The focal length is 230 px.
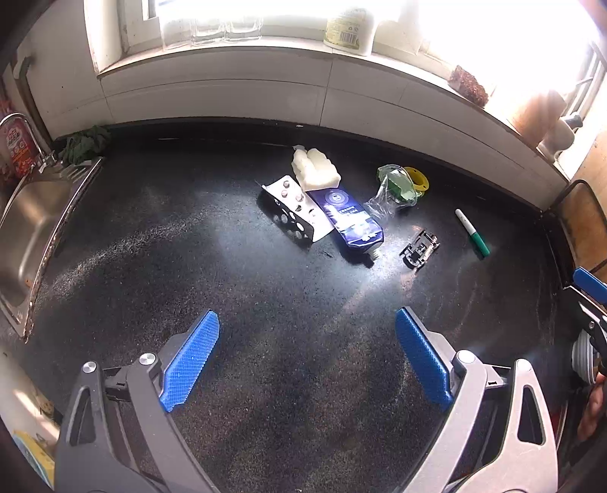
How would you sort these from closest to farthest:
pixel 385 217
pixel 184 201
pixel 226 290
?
pixel 226 290, pixel 184 201, pixel 385 217

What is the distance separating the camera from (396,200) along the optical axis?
1.002ft

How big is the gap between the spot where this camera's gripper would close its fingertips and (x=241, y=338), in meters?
0.13

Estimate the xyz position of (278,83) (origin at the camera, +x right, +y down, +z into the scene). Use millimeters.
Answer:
(-40, -243, 287)

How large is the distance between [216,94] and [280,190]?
0.663ft

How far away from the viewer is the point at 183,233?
0.27 meters

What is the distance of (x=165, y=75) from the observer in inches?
10.08

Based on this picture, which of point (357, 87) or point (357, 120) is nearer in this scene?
point (357, 87)

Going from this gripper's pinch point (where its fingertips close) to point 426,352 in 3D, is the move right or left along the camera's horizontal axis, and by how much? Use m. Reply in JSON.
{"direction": "right", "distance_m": 0.049}

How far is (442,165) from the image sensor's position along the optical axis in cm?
35.7

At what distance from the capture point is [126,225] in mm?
262

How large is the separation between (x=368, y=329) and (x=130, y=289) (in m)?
0.29

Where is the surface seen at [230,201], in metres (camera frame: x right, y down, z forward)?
(-0.102, -0.061, 0.303)

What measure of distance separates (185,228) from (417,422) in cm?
37.4

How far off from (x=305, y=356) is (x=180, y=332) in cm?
13.5

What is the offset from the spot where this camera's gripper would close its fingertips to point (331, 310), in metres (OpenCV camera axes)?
(0.030, 0.035, 0.117)

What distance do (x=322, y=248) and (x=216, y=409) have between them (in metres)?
0.22

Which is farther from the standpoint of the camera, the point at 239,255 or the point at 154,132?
the point at 154,132

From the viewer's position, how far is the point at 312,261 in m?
0.27

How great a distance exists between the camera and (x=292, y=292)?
0.25m

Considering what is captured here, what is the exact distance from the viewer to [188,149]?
34.8cm

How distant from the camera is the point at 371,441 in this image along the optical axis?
0.18 m

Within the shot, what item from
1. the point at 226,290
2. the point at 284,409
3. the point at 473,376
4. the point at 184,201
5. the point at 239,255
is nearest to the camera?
the point at 473,376

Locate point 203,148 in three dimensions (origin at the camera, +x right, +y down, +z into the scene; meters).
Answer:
(-0.175, -0.169, 0.352)

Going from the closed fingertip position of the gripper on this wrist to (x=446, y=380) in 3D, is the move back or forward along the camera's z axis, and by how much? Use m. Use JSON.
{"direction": "back", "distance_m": 0.071}

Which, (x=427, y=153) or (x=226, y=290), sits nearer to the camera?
(x=226, y=290)

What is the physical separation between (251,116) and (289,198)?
0.552 ft
